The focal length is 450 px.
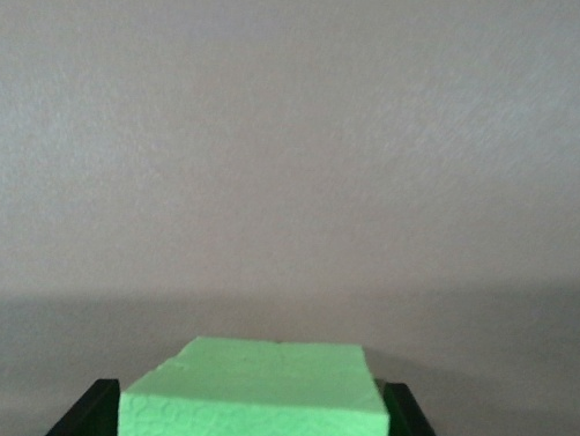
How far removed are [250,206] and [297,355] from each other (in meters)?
0.053

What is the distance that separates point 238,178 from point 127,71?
0.180 feet

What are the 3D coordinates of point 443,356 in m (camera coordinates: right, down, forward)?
(0.052, 0.047, 0.152)

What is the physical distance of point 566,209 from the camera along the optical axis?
0.151 meters

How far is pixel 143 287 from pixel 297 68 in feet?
0.306

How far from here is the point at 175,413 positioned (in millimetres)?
97

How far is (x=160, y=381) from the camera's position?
0.352ft

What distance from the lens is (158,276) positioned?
0.157 m

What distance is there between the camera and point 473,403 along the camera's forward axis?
0.495 ft

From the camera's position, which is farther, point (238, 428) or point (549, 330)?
point (549, 330)

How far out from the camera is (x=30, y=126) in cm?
15.9

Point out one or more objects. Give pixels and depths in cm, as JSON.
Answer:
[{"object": "green block", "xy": [254, 400], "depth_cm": 9.9}]

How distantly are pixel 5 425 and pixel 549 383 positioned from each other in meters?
0.194

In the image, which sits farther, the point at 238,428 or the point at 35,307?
the point at 35,307

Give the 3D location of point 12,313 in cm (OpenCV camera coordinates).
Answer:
(-10.2, 3.5, 15.9)

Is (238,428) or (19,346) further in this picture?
(19,346)

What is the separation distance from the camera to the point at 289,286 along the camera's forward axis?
155 mm

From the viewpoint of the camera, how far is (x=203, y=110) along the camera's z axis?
0.514 feet
